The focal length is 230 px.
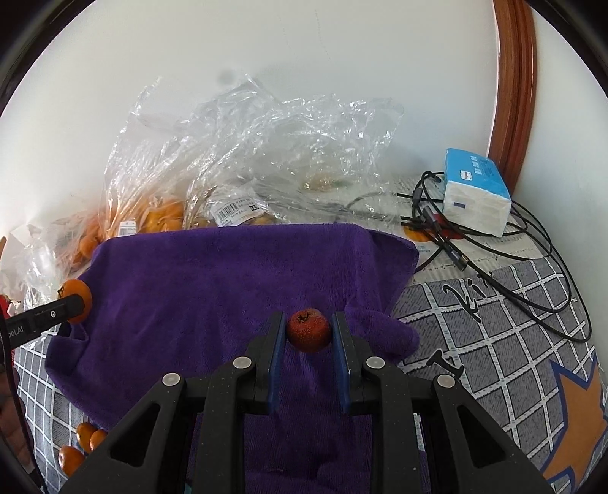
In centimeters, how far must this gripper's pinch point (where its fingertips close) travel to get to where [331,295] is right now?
6.3

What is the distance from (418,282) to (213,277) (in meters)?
0.194

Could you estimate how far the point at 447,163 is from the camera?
26.9 centimetres

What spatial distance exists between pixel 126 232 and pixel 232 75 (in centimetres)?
25.7

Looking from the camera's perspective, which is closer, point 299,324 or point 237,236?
point 299,324

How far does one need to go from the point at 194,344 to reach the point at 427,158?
0.415m

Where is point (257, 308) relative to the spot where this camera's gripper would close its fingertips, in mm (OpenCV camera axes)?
(-44, 5, 59)

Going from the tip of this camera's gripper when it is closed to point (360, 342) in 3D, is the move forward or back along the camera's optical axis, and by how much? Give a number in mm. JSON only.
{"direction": "back", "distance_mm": 36}

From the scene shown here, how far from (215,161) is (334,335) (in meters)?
0.262

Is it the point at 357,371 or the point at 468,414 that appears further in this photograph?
the point at 357,371

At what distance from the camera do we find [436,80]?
0.240 metres

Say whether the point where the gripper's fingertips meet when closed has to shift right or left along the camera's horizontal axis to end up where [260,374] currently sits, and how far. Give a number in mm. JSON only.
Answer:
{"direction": "left", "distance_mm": 17}

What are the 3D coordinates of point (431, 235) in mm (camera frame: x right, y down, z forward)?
(141, -27, 242)

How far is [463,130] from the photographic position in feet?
0.972

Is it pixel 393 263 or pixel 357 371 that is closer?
pixel 357 371

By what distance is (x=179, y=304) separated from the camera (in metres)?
0.197

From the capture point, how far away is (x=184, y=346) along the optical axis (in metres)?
0.166

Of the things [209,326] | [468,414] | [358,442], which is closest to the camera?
[468,414]

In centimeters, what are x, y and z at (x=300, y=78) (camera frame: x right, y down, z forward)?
(-1.1, -24.1, 24.5)

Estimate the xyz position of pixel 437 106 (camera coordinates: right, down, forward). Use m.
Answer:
(0.205, -0.241, 0.272)

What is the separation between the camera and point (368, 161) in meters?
0.259

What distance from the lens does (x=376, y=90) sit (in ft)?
0.853

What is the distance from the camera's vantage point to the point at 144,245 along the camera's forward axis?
0.743 feet

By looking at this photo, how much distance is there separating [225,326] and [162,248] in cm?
12.7

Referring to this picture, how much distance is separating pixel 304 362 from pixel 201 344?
0.279 ft

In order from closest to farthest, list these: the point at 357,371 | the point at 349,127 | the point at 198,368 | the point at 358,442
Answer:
the point at 357,371
the point at 358,442
the point at 198,368
the point at 349,127

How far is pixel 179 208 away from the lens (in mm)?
278
